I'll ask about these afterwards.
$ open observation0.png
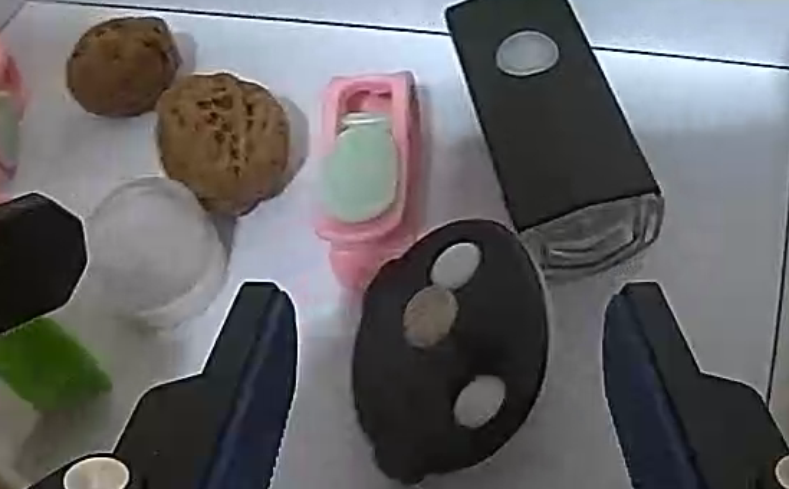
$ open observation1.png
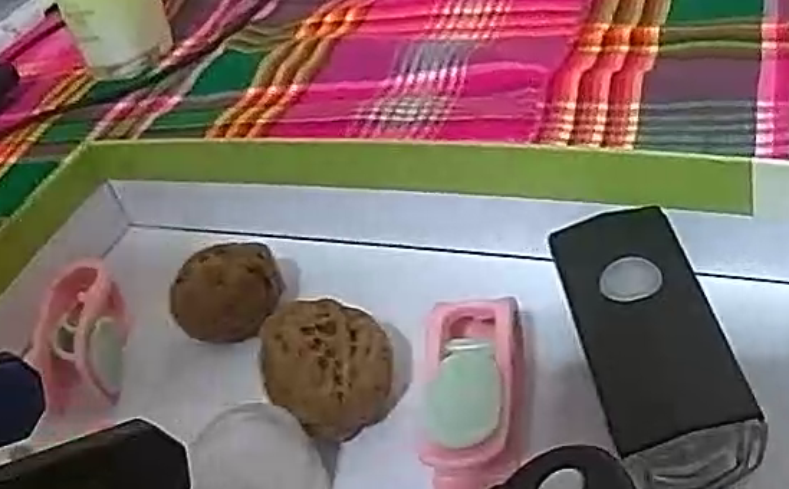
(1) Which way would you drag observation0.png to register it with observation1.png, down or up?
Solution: down
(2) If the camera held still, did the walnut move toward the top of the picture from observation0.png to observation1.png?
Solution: no
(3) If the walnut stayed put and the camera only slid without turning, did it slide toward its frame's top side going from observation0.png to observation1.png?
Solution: yes
